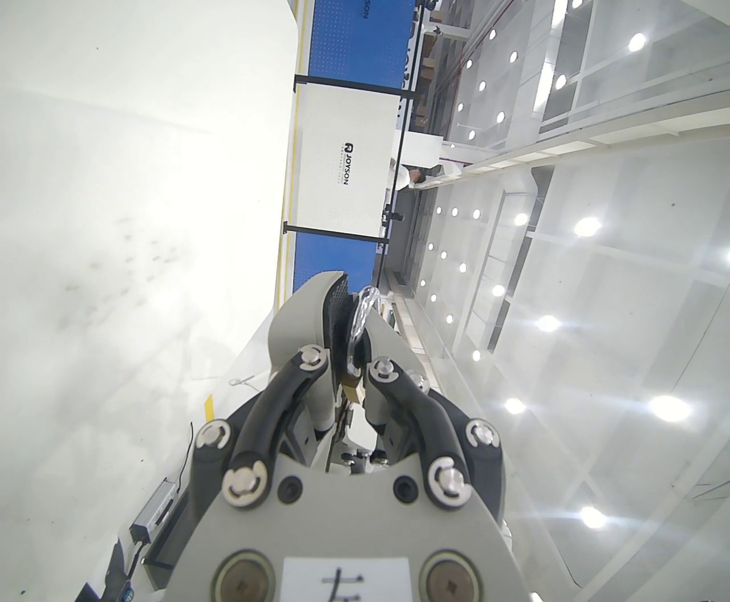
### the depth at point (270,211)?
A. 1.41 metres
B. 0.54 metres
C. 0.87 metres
B

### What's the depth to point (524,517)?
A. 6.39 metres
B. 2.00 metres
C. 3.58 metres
A

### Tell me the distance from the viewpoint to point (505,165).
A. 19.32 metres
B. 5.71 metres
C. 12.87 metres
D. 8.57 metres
D

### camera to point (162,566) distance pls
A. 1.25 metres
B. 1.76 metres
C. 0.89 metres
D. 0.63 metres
A

